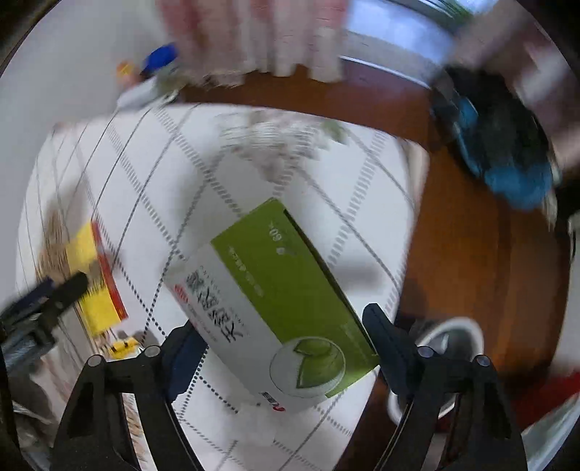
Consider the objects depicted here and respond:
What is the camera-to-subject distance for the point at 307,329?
0.081 meters

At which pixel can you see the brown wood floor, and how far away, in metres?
(471, 254), 0.603 metres

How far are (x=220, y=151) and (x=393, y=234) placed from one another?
157 mm

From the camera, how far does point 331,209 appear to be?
16.6 centimetres

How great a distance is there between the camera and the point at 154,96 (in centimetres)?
54.1

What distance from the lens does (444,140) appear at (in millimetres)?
537

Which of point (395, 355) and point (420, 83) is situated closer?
point (395, 355)

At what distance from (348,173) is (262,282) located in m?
0.125

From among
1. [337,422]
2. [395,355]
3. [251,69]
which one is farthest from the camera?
[251,69]

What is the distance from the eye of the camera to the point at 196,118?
170 millimetres

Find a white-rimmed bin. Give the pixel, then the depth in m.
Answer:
[450,348], 0.387 m

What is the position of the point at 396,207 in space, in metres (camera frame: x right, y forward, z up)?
(0.088, 0.168, 0.031)

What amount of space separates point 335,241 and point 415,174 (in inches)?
4.38

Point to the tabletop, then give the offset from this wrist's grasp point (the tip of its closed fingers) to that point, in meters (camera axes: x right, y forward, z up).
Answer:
(152,174), offset (-0.122, 0.037, 0.100)

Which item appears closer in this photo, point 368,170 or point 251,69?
point 368,170

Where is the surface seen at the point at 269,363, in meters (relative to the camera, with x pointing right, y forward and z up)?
(-0.008, 0.083, -0.048)

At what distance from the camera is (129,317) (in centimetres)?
15.8

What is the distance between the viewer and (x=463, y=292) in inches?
23.41

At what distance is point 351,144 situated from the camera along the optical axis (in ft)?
0.557

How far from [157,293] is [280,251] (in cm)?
13.8
